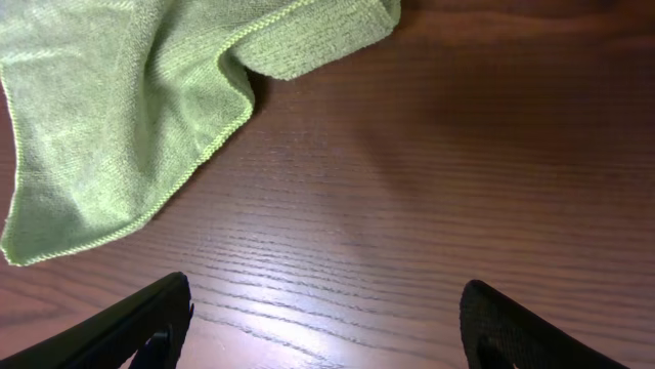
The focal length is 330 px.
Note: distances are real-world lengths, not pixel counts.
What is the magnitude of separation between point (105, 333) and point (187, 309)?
3.6cm

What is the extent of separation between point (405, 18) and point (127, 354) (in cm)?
18.2

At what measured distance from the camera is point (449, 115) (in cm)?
17.2

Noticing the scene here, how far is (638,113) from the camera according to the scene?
0.155 m

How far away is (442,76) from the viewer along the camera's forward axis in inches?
6.77

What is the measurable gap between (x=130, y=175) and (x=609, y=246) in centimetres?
25.7

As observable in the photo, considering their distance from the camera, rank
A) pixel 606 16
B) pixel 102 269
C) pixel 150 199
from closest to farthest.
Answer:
pixel 606 16 → pixel 150 199 → pixel 102 269

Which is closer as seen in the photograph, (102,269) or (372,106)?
(372,106)

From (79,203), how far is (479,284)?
9.36 inches

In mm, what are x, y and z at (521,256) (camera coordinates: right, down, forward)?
(101, 38, 168)

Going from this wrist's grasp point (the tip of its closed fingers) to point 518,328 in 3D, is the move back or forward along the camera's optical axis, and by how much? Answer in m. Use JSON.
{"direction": "back", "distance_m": 0.026}

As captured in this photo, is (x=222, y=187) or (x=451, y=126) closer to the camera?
(x=451, y=126)

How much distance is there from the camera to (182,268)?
20.9cm

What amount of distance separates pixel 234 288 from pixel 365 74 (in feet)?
0.483

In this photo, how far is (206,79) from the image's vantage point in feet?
0.641

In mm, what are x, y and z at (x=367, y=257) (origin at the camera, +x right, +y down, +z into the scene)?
(24, 42, 185)

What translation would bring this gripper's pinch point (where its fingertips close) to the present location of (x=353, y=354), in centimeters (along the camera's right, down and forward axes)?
(1.7, 6.3, 9.4)

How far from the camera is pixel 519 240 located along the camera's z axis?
0.168m

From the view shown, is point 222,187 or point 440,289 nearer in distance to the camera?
point 440,289

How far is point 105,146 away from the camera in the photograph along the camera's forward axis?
0.622ft

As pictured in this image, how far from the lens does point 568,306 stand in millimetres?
165

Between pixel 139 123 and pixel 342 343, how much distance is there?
0.561ft

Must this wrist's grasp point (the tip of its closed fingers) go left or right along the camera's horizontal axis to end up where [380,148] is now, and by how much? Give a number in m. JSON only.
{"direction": "right", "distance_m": 0.030}

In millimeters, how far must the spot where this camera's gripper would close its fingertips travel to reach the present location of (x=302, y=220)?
98

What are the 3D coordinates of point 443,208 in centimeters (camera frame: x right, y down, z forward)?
(6.3, 1.4, 17.5)

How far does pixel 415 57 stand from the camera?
17.4cm

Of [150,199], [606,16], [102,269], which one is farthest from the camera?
[102,269]
